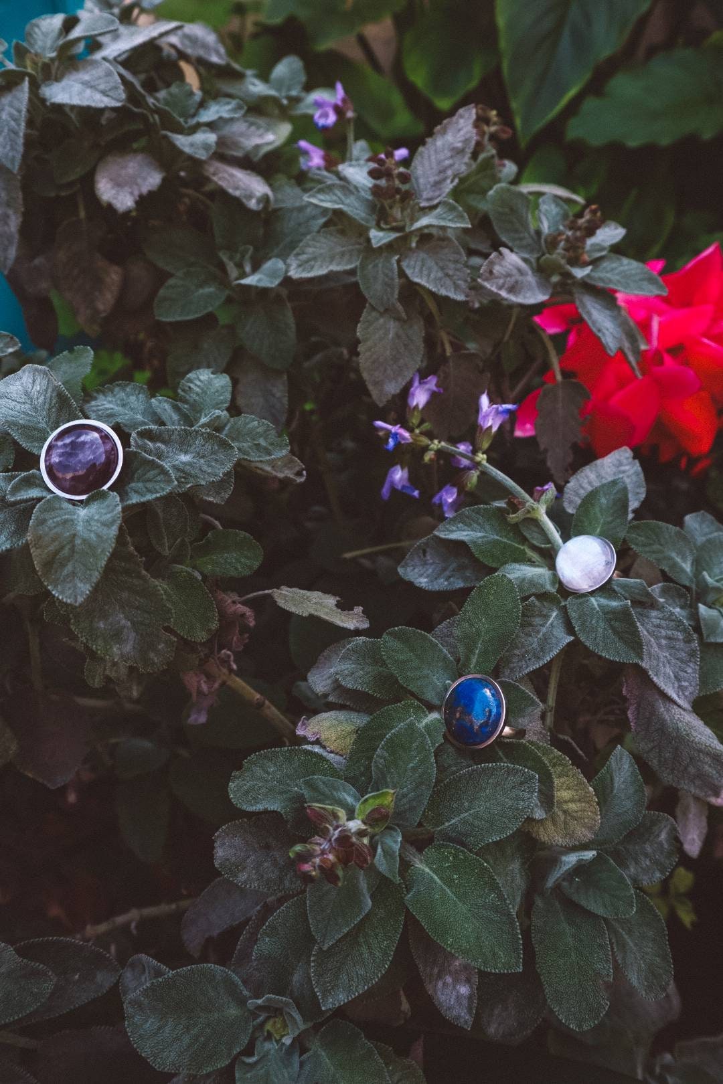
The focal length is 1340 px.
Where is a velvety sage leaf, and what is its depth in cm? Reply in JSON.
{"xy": [572, 959], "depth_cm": 35.6}
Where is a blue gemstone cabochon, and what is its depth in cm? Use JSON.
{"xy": [474, 711], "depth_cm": 35.8}
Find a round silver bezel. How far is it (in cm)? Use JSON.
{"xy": [68, 427], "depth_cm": 35.5}
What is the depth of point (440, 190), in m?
0.45
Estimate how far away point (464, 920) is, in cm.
33.2
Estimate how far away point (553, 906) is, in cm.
36.7
